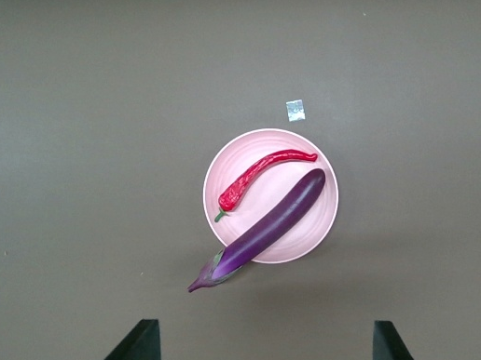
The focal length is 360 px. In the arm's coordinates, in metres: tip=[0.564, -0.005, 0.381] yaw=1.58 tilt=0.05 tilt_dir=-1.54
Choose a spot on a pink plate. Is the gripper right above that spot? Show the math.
Pink plate: pixel (325, 224)
Going straight down, the gripper lands at: (295, 215)
Offset right in the picture ≈ 0.042 m
Offset up in the picture ≈ -0.019 m
Picture right, in the arm's axes = (cos(yaw), sin(yaw)) = (cos(1.58), sin(1.58)) = (-0.009, 1.000)
Picture up, in the arm's axes = (-sin(yaw), cos(yaw)) = (-1.000, -0.009)
Move = offset right · picture right + offset up · picture up = 0.042 · (-0.009, 1.000) + (-0.019) · (-1.000, -0.009) = (0.019, 0.042) m
Target = tip + move = (0.564, -0.005) + (0.019, 0.042) = (0.583, 0.037) m
Length of the move = √(0.019² + 0.042²) = 0.046 m
Lined up (within 0.02 m)? 0.046 ≥ 0.02, so no
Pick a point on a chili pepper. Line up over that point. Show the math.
Chili pepper: pixel (253, 171)
Going straight down, the gripper lands at: (295, 215)
Offset right in the picture ≈ -0.061 m
Offset up in the picture ≈ 0.061 m
Picture right, in the arm's axes = (cos(yaw), sin(yaw)) = (cos(1.58), sin(1.58)) = (-0.009, 1.000)
Picture up, in the arm's axes = (-sin(yaw), cos(yaw)) = (-1.000, -0.009)
Move = offset right · picture right + offset up · picture up = -0.061 · (-0.009, 1.000) + 0.061 · (-1.000, -0.009) = (-0.060, -0.062) m
Target = tip + move = (0.564, -0.005) + (-0.060, -0.062) = (0.504, -0.067) m
Length of the move = √((-0.060)² + (-0.062)²) = 0.086 m
Lined up before moving (within 0.02 m)? 0.086 ≥ 0.02, so no
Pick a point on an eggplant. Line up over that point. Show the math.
Eggplant: pixel (269, 227)
Going straight down, the gripper lands at: (295, 215)
Offset right in the picture ≈ -0.035 m
Offset up in the picture ≈ -0.014 m
Picture right, in the arm's axes = (cos(yaw), sin(yaw)) = (cos(1.58), sin(1.58)) = (-0.009, 1.000)
Picture up, in the arm's axes = (-sin(yaw), cos(yaw)) = (-1.000, -0.009)
Move = offset right · picture right + offset up · picture up = -0.035 · (-0.009, 1.000) + (-0.014) · (-1.000, -0.009) = (0.014, -0.035) m
Target = tip + move = (0.564, -0.005) + (0.014, -0.035) = (0.578, -0.040) m
Length of the move = √(0.014² + (-0.035)²) = 0.038 m
Lined up before moving (within 0.02 m)? 0.038 ≥ 0.02, so no
